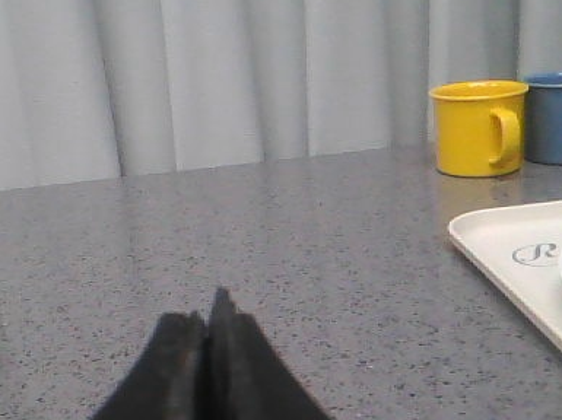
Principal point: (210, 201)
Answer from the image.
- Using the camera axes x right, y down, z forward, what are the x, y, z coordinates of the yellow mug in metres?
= (0.214, -0.070, 0.571)
